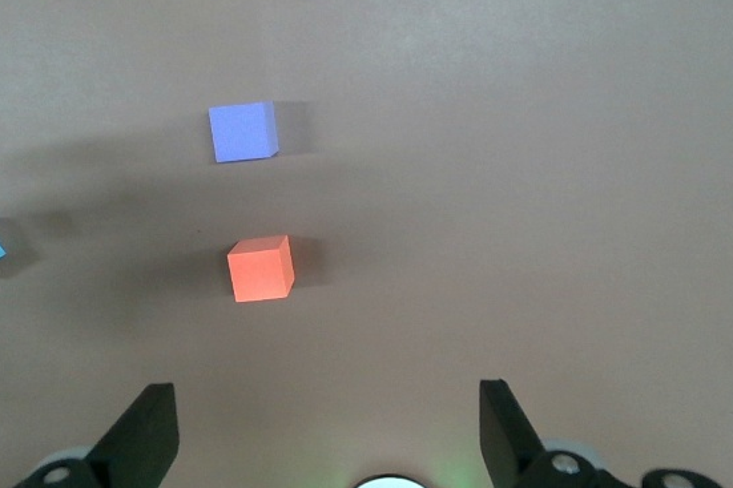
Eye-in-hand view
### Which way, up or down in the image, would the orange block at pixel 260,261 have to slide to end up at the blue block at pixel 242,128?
up

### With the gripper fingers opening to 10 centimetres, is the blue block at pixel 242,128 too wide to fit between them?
no

